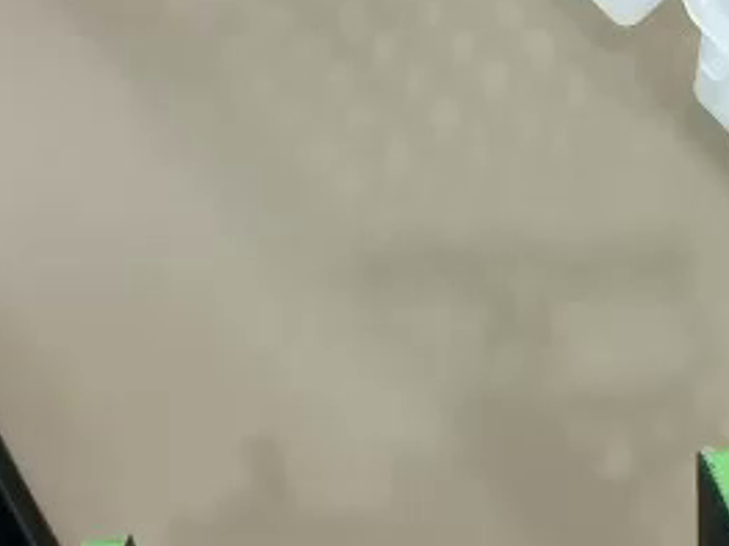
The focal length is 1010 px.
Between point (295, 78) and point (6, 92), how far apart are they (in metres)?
0.085

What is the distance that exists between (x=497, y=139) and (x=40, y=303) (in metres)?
0.129

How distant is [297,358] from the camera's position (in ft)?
0.825

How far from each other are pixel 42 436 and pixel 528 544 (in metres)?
0.131

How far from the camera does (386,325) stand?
24.8cm

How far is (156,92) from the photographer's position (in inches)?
10.33

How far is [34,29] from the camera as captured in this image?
270 millimetres

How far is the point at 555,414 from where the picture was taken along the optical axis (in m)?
0.240

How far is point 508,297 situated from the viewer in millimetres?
244

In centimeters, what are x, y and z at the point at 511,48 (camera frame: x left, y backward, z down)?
(-3.7, -24.8, -5.6)

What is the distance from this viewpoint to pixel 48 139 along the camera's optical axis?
0.267m

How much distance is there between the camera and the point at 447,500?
24.3 centimetres

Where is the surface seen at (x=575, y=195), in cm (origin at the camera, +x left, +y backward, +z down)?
(-5.2, -24.3, -1.9)

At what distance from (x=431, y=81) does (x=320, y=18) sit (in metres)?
0.034

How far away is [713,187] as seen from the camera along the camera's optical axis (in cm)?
23.7

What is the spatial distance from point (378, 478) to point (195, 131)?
0.330 feet

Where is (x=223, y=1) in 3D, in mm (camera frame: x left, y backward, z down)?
(38, -261, -72)
